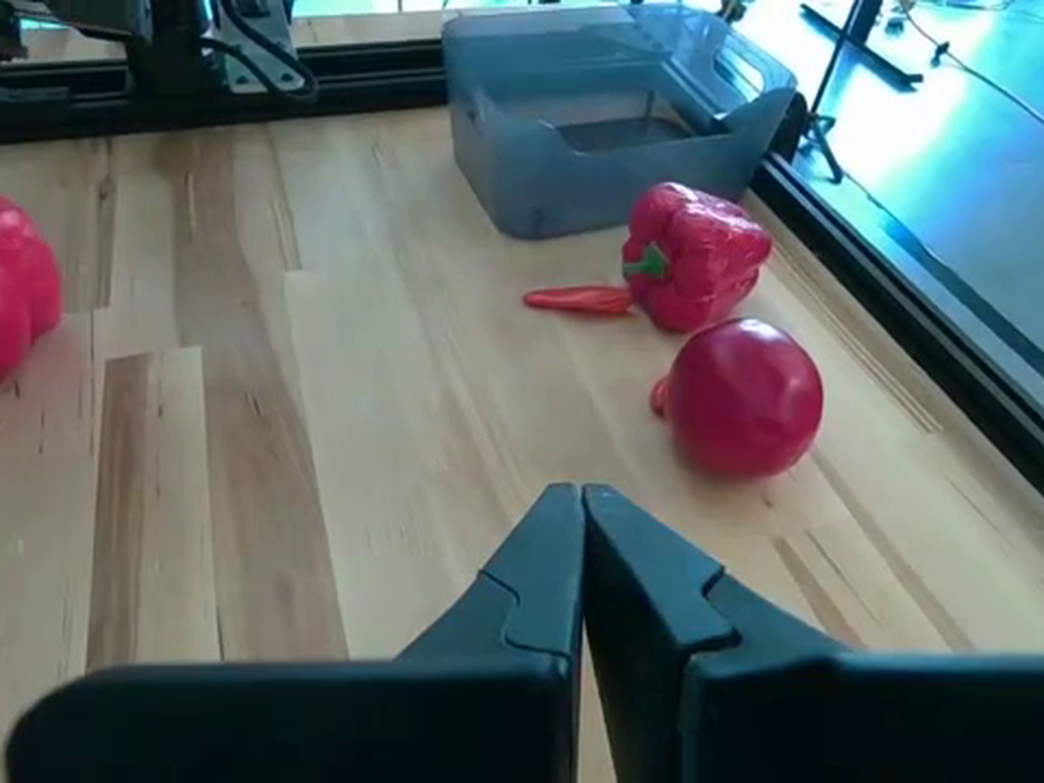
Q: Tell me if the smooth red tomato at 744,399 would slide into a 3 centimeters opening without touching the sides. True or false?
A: false
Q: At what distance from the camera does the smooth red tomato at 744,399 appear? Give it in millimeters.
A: around 289 millimeters
